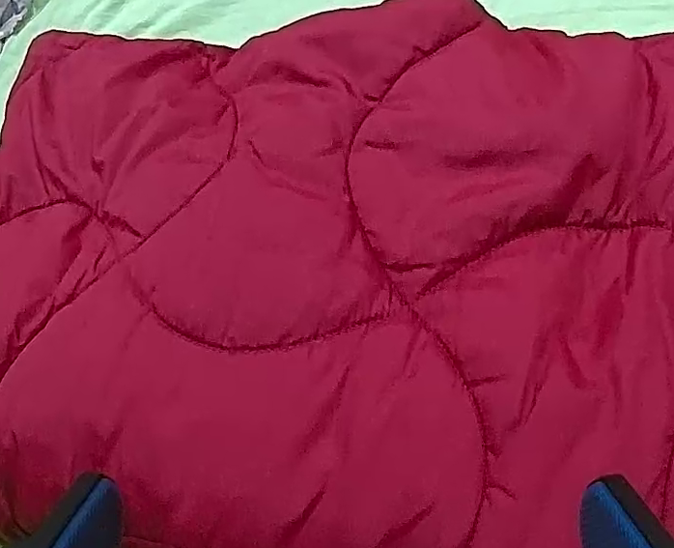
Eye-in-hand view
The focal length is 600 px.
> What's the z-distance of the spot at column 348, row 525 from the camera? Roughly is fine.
16 centimetres
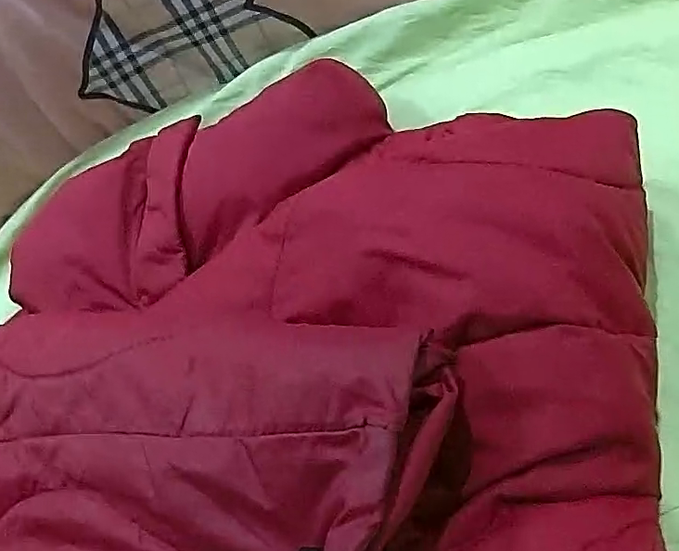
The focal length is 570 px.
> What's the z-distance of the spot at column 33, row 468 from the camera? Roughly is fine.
15 centimetres
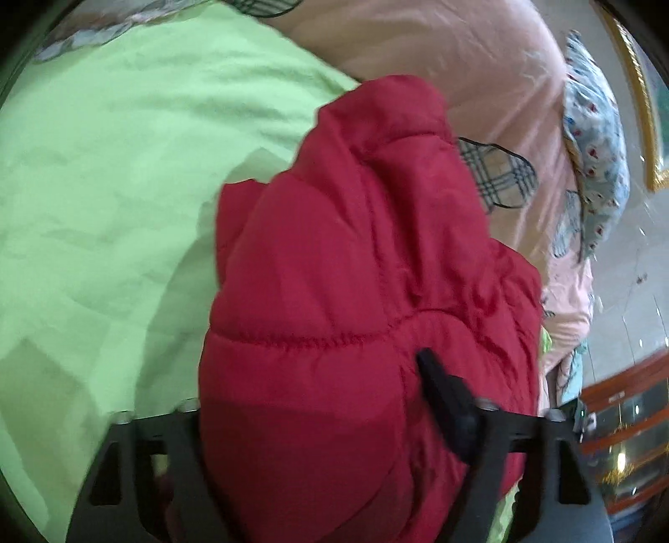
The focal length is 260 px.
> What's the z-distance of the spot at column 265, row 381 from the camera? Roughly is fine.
7 centimetres
